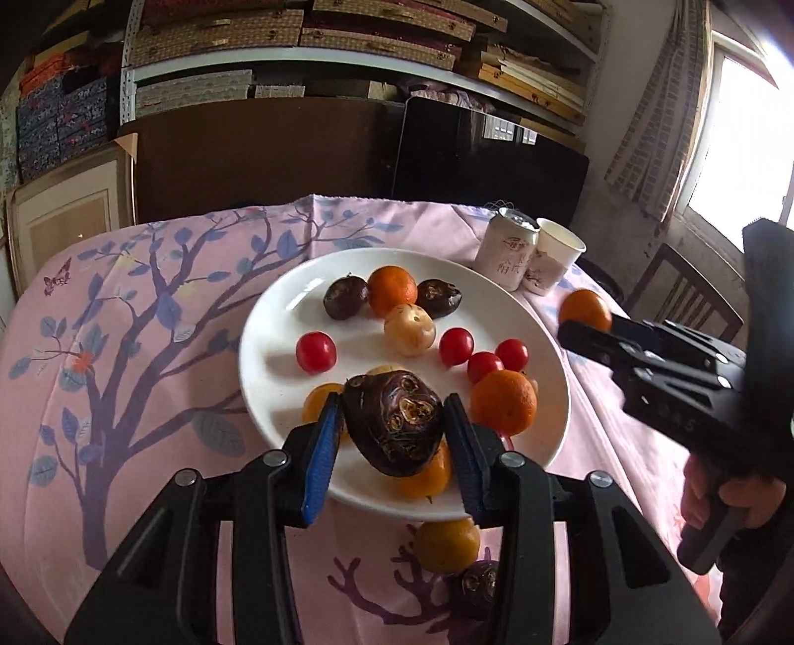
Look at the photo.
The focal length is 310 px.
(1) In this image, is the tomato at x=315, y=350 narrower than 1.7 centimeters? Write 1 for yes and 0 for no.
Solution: 0
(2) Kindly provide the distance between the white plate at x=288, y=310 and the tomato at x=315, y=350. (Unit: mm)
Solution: That's roughly 56 millimeters.
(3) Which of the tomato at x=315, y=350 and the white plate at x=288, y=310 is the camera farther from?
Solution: The white plate, I'd say.
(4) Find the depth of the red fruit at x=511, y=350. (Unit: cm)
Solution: It's about 24.2 centimeters away.
